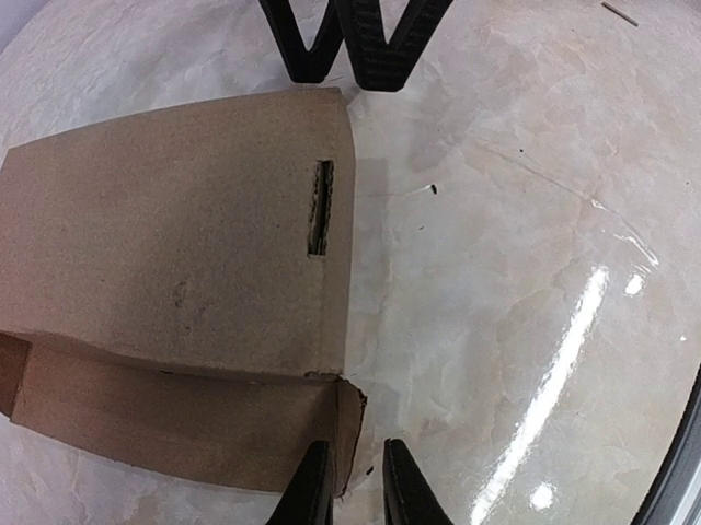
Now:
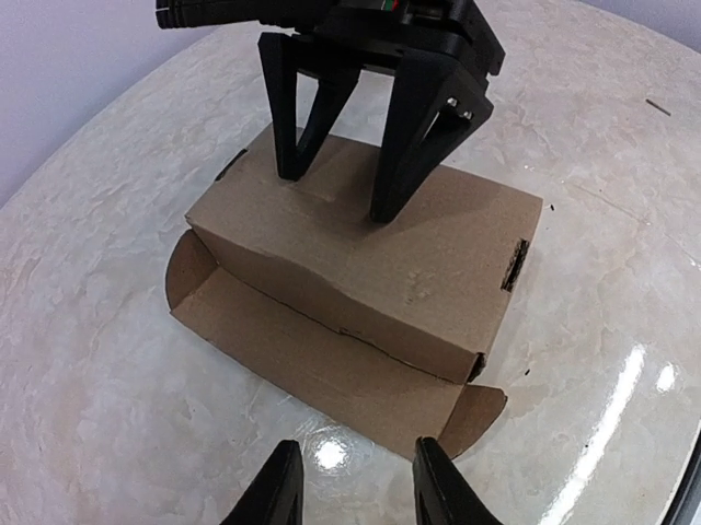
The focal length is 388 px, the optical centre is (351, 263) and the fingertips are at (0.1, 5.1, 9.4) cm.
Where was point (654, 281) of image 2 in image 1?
[597, 309]
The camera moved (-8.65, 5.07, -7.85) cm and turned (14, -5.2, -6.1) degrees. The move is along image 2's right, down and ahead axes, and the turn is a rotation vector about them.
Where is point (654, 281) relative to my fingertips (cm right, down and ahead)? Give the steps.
Match in image 1: (597, 309)
Lens distortion: noticeable, but triangulation still works here
Corrected for the turn = (597, 309) rotated by (-14, 5.2, 6.1) degrees = (658, 450)
Parallax in y = 450 − 281 = 169 px
Pixels from centre = 450 − 263 = 187 px
Depth = (focal length × move down − pixels from centre × move ahead) / parallax = (388 × 5.07 − 187 × (-7.85)) / 169 = (1967.16 − (-1467.95)) / 169 = 3435.11 / 169 = 20.3 cm
Right of the camera ≈ 20.2 cm
Down from the camera ≈ 1.2 cm
Offset = (right, down, depth) − fingertips = (20.2, 1.2, 20.3) − (0.1, 5.1, 9.4) = (20.1, -3.9, 10.9) cm
Would closing now pinch that exact spot? no
